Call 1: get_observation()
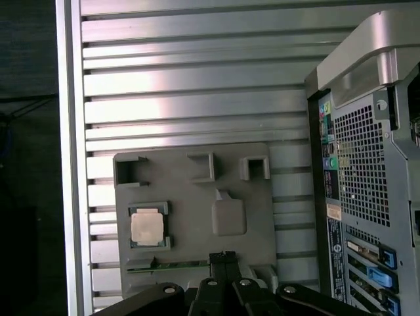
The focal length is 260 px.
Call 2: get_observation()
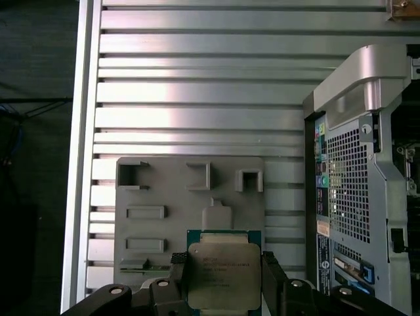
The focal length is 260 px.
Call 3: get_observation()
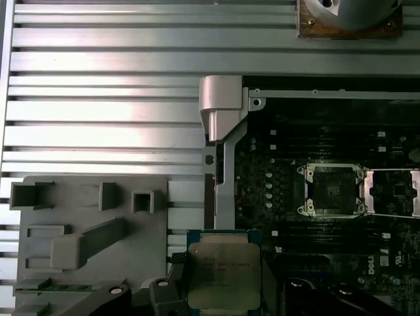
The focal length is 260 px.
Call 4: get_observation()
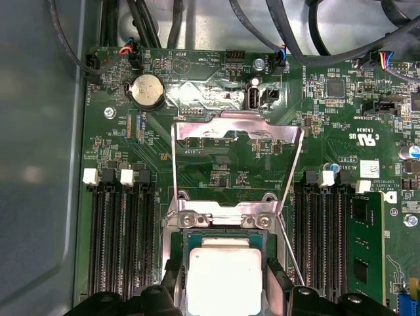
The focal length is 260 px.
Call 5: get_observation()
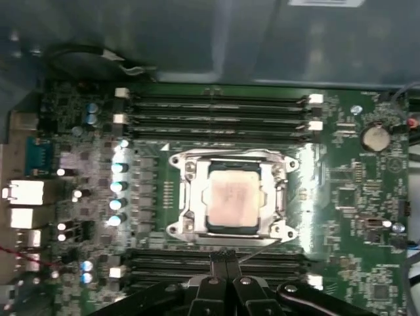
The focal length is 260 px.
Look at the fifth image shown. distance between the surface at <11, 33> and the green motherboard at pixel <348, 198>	252 mm
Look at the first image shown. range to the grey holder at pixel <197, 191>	364 mm
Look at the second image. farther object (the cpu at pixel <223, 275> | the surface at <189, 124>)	the surface at <189, 124>
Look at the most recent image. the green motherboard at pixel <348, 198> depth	210 mm
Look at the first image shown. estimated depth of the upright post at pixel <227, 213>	223 mm
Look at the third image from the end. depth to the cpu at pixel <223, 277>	151 mm
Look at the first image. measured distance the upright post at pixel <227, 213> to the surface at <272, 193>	159 mm
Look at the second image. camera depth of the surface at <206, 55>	405 mm
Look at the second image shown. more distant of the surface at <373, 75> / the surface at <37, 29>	the surface at <37, 29>
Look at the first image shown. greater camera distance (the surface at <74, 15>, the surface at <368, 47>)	the surface at <74, 15>
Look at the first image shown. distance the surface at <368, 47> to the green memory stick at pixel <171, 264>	328 mm
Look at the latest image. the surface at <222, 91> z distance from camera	212 mm
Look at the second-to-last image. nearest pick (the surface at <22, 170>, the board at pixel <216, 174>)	the surface at <22, 170>
